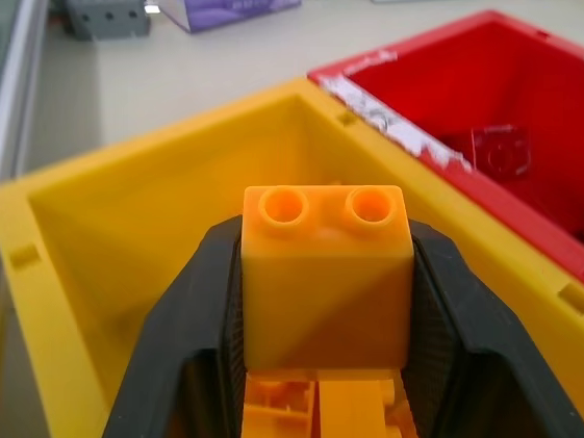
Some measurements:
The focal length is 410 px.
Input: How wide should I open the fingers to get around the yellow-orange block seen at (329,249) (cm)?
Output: 3.2
